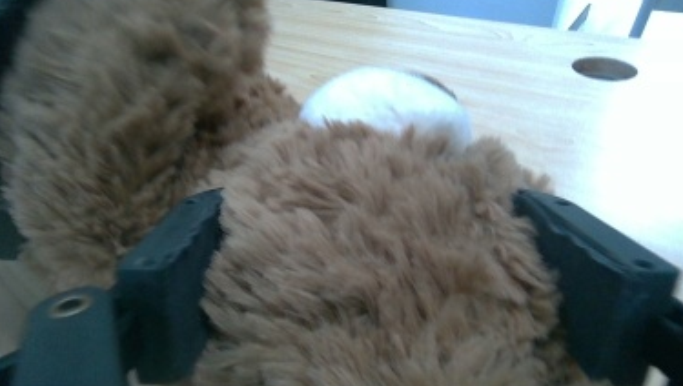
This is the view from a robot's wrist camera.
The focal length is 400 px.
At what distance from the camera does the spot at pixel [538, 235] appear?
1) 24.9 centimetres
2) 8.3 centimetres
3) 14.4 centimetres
2)

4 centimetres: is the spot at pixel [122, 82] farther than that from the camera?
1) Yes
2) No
1)

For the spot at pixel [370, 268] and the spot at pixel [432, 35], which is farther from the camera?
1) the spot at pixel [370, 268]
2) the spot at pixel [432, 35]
2)

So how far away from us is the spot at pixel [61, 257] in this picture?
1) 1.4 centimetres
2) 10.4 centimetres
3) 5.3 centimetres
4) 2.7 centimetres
2)

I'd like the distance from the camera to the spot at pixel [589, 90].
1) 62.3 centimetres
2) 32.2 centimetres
2)

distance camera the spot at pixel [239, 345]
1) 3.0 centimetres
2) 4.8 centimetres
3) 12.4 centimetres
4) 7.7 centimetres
4)

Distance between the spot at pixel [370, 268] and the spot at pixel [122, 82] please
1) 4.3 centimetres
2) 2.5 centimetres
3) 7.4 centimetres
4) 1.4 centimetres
3)

